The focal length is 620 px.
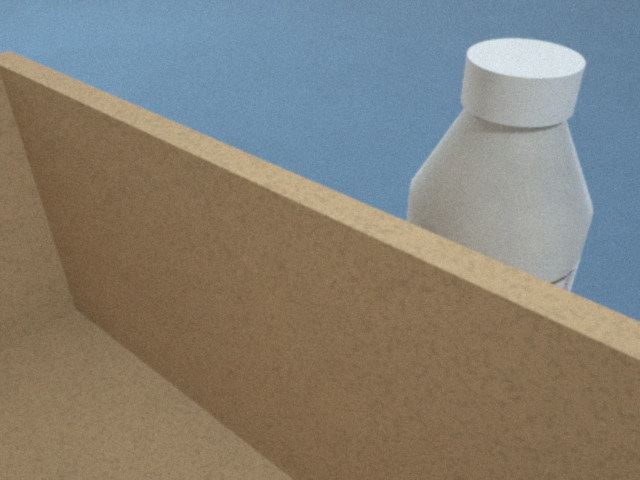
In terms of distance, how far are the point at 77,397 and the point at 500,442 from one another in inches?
6.93

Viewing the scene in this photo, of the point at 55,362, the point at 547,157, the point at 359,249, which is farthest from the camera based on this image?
the point at 55,362

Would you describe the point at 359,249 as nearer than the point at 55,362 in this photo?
Yes

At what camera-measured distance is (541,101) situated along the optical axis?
0.15 meters

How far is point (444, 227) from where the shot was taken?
173mm

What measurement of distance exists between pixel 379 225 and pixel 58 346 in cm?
19.0

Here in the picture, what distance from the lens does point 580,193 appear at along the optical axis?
0.17 meters

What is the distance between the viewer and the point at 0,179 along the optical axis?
0.24 metres

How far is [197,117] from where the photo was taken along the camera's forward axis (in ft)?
1.52

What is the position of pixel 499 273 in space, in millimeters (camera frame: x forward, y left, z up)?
(122, -35, -7)

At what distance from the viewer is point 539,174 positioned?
16.3cm

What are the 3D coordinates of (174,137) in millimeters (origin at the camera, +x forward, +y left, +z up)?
(171, 40, 28)

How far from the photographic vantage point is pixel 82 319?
0.28 m

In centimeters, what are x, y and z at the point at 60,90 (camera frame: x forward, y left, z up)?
(19.9, 8.3, 4.8)

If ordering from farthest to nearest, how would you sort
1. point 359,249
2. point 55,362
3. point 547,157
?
1. point 55,362
2. point 547,157
3. point 359,249

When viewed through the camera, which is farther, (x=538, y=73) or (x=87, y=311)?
(x=87, y=311)

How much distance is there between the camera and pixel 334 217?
138 millimetres

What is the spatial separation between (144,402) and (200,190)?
0.11 m

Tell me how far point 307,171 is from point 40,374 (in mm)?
203

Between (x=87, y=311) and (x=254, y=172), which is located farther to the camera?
(x=87, y=311)

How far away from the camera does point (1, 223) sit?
0.24 m

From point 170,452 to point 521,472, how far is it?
136 millimetres
